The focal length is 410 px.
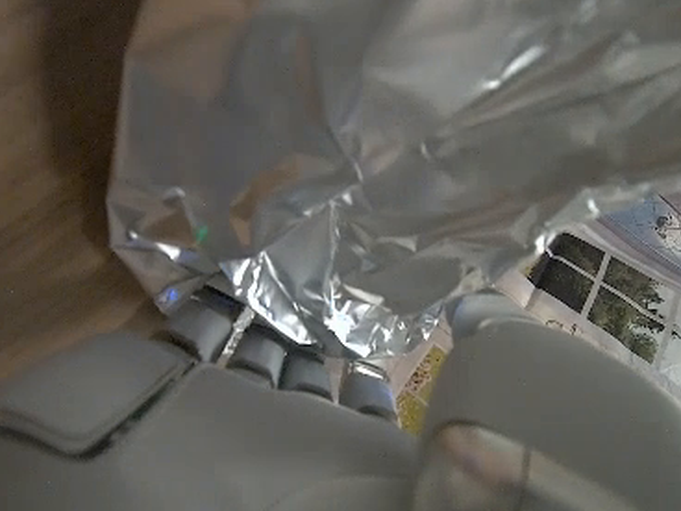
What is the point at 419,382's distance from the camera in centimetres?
59.6

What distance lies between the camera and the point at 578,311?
662 mm

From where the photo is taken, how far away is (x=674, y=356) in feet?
2.091

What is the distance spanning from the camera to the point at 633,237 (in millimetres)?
821

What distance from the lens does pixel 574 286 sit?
695 mm

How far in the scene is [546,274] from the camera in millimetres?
698

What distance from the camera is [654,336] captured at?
2.146 feet
